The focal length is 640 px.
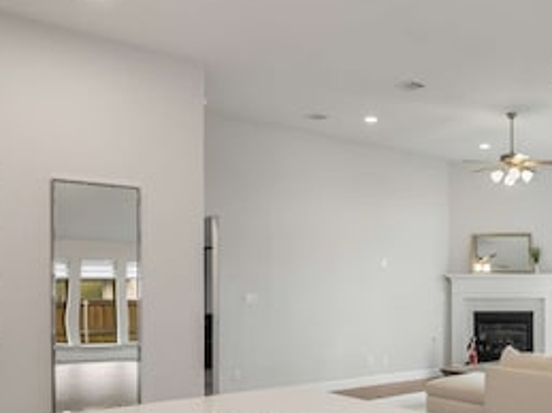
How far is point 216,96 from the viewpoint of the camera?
6726 millimetres

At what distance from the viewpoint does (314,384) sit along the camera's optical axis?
7.75 metres

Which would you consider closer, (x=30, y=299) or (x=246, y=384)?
(x=30, y=299)

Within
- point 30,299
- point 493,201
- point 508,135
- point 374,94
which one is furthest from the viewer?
point 493,201

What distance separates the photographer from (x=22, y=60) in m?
5.04

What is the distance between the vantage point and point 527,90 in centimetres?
588

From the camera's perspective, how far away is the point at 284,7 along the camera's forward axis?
4549 mm

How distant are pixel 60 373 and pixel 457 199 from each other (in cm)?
616

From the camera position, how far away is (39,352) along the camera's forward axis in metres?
4.88

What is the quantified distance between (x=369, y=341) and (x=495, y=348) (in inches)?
77.0

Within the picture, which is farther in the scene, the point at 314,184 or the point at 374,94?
the point at 314,184

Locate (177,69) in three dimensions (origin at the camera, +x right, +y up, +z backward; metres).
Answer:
(-0.71, 1.07, -5.63)

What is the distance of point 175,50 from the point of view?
547cm

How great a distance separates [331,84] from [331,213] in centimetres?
238

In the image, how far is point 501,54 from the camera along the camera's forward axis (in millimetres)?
5022

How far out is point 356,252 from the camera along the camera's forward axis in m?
8.31

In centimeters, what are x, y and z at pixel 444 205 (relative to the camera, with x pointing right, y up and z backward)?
(249, 3, -925)

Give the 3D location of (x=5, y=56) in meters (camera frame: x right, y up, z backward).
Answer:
(-1.71, 0.96, -4.99)

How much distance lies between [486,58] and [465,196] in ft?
14.3

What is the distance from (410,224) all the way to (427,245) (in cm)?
45

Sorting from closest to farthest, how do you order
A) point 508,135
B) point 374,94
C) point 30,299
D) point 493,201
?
point 30,299 < point 374,94 < point 508,135 < point 493,201

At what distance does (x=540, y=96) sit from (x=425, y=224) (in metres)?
3.26
